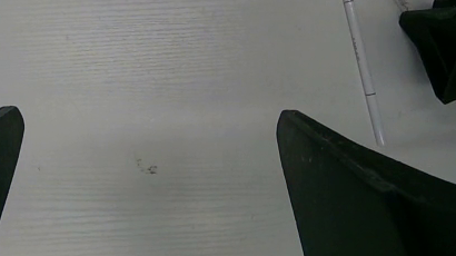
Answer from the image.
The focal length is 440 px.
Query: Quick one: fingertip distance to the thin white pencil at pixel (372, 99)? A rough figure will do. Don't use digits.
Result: Two hundred forty-five millimetres.
